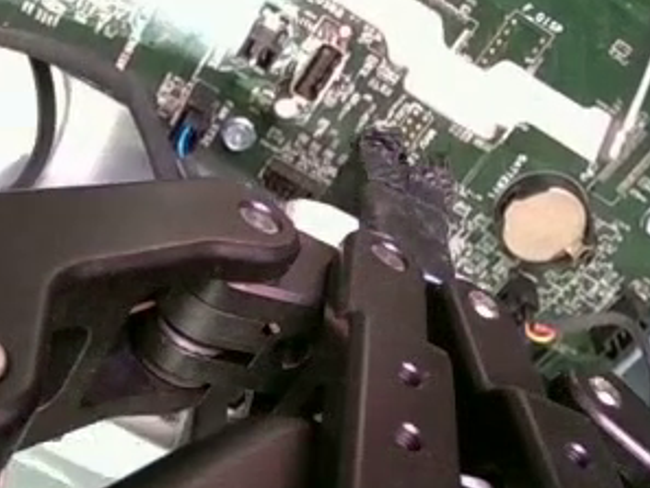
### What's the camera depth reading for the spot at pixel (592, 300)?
Approximately 0.221 m.

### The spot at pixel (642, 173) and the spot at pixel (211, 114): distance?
Approximately 0.100 m.

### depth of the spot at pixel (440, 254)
Approximately 0.137 m.

